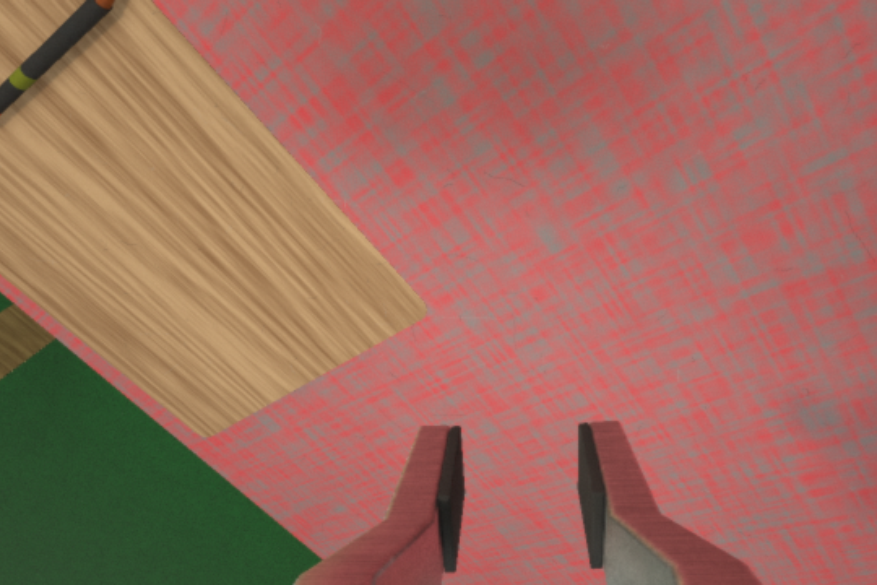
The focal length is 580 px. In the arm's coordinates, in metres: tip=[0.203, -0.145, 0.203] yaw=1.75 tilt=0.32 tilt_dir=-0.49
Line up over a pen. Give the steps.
Pen: at (51, 51)
Spot straight below the gripper: (582, 195)
Error right in the image: about -0.227 m
Error up in the image: about 0.054 m
Image right, in the arm's axes = (cos(yaw), sin(yaw)) = (cos(1.75), sin(1.75)) = (-0.178, 0.984)
Image up, in the arm's axes = (-sin(yaw), cos(yaw)) = (-0.984, -0.178)
Move = error right * image right + error up * image up = -0.227 * (-0.178, 0.984) + 0.054 * (-0.984, -0.178) = (-0.013, -0.233) m
New position = tip + move = (0.203, -0.145) + (-0.013, -0.233) = (0.190, -0.378) m
Distance to move = sqrt((-0.013)^2 + (-0.233)^2) = 0.233 m
Already lined up (within 0.02 m)? 0.233 >= 0.02, so no
